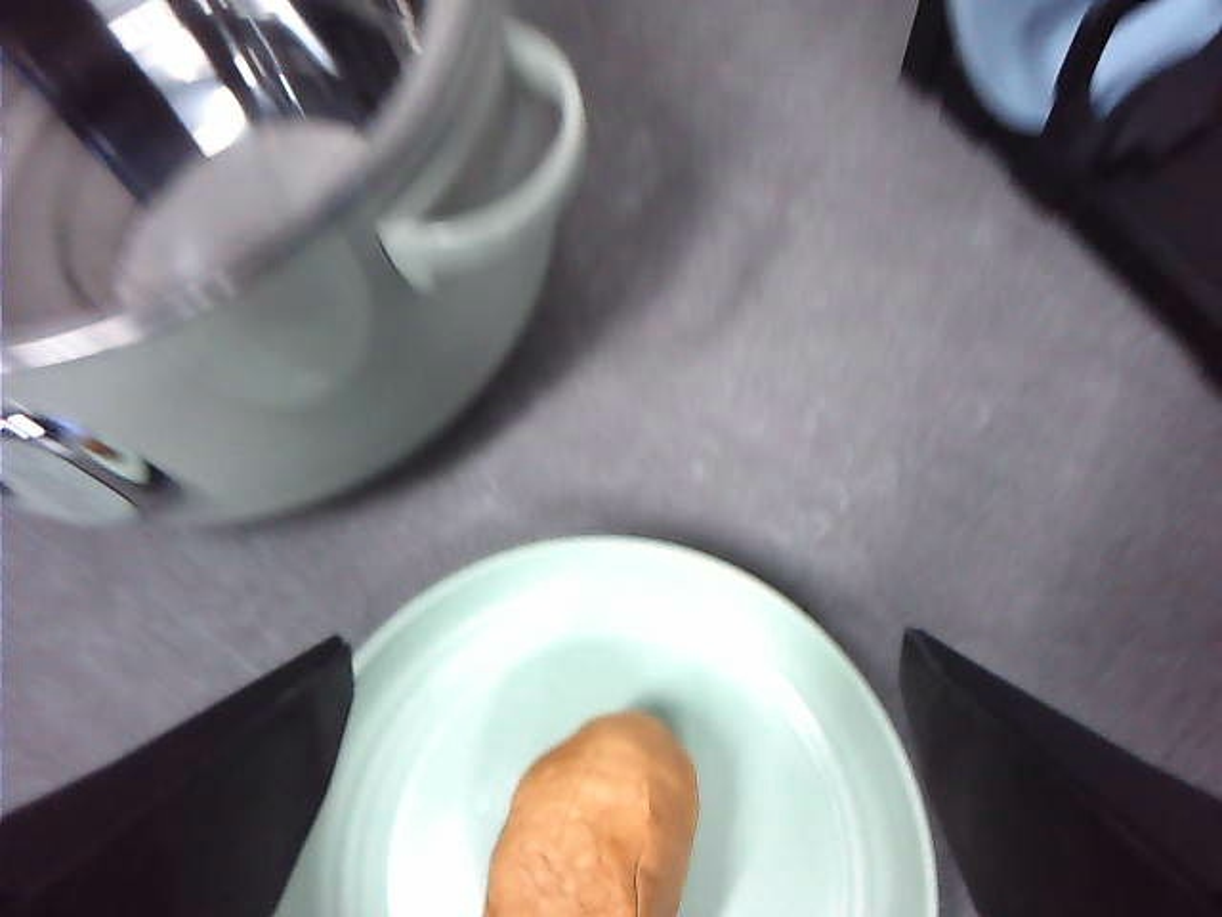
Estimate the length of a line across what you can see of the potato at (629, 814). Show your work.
Actual size ≈ 5.3 cm
Endpoints: (510, 814), (695, 814)
Size in pixels = 695 - 510 = 185 px
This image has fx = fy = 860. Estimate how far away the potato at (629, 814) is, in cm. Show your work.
Depth = focal length · actual size / size in pixels = 860 · 5.3 / 185 = 24.6 cm
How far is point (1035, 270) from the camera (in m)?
0.34
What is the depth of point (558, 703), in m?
0.29
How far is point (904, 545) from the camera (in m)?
0.31
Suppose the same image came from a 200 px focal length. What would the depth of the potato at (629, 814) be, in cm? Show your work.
Depth = focal length · actual size / size in pixels = 200 · 5.3 / 185 = 5.7 cm
